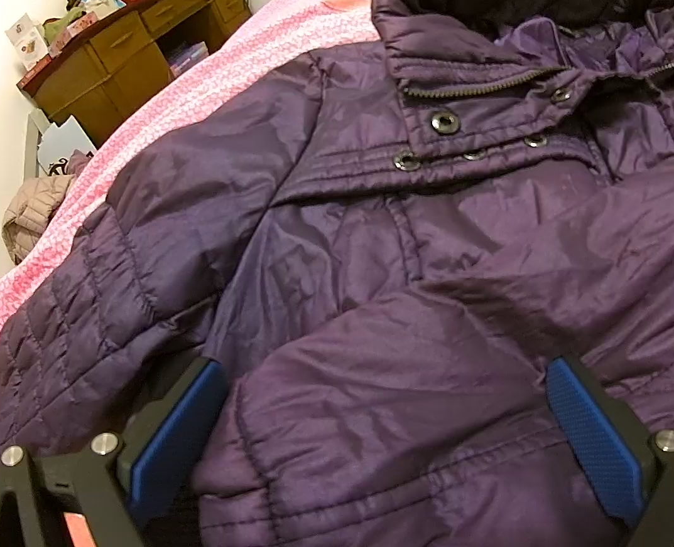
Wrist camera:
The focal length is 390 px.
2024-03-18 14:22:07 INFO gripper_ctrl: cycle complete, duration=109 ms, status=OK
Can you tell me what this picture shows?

A purple puffer jacket lies on a pink and white textured cover between two blue-padded gripper fingers, with a wooden desk in the background.

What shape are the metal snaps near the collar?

Round

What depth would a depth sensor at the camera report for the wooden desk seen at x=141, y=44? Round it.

116 centimeters

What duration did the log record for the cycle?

109 ms

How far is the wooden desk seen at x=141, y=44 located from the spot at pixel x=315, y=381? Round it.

159 centimeters

